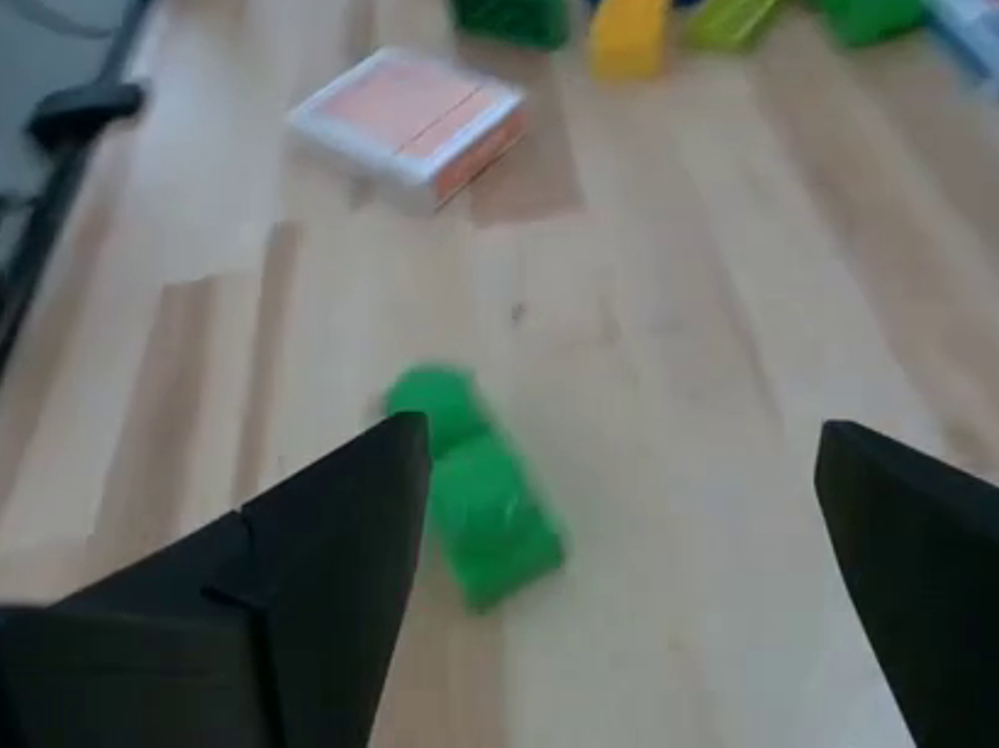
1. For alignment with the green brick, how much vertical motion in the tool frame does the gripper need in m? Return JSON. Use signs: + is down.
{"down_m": 0.061}
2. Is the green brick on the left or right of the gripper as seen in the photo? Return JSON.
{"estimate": "left"}
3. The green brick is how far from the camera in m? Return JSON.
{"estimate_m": 0.200}
